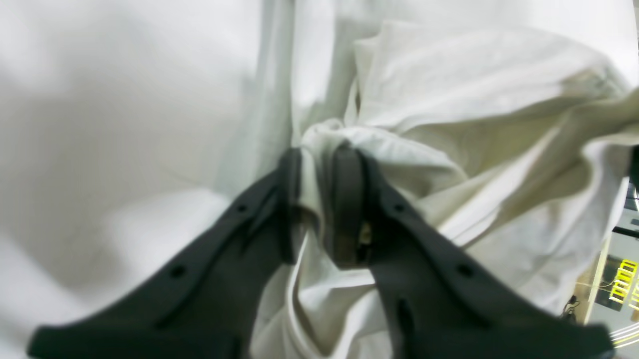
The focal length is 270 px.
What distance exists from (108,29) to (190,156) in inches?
1.89

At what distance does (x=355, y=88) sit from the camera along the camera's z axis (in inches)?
4.84

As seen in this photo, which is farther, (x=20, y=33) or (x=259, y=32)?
(x=259, y=32)

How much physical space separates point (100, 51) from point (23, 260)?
7.5 centimetres

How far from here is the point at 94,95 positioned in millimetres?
90

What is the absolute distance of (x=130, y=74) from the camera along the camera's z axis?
9.3cm

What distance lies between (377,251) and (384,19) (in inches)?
4.33

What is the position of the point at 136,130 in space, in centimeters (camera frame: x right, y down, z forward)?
(-6.8, -1.9, 9.8)

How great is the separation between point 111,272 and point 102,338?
79 mm

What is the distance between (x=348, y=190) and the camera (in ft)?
0.298

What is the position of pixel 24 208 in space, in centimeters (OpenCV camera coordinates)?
(-9.9, 0.9, 8.7)

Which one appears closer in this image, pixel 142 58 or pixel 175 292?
pixel 175 292

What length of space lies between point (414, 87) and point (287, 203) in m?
0.084

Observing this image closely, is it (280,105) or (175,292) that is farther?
(280,105)

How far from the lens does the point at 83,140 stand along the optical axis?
9.1cm

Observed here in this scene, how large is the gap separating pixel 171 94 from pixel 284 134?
0.045 metres

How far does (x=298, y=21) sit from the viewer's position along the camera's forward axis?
4.58 inches

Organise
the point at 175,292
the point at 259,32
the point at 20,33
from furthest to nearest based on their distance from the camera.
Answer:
1. the point at 259,32
2. the point at 20,33
3. the point at 175,292

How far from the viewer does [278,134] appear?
11.9cm

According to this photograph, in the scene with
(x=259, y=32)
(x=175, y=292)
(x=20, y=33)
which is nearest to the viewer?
(x=175, y=292)

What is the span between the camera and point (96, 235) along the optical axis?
0.322 feet

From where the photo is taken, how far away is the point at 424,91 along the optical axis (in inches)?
5.04

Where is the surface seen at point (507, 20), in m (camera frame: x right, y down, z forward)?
(0.126, -0.112, 0.185)
